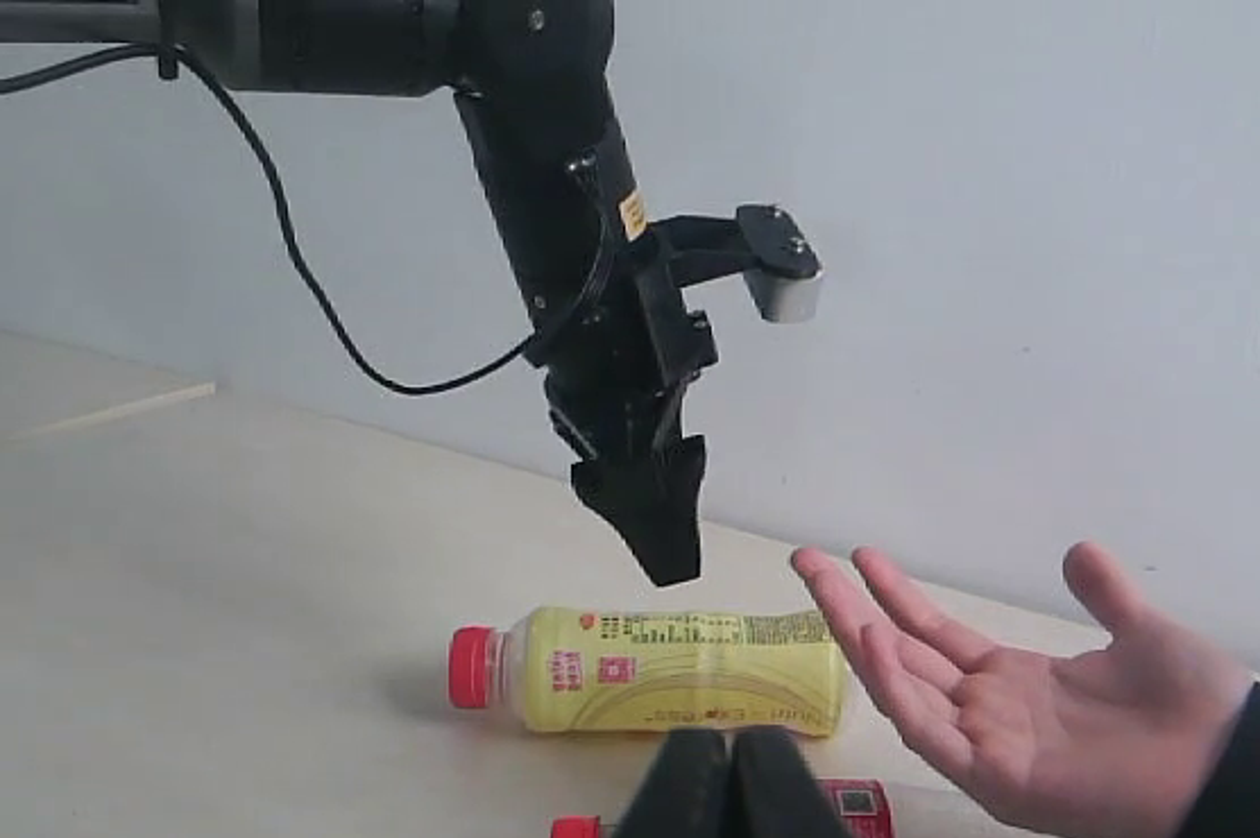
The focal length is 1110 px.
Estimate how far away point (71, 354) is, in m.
1.091
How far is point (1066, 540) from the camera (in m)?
0.697
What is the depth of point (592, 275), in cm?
40.4
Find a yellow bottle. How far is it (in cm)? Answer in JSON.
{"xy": [572, 669], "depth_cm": 52.4}
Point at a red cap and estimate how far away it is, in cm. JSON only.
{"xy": [470, 691], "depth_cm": 53.9}
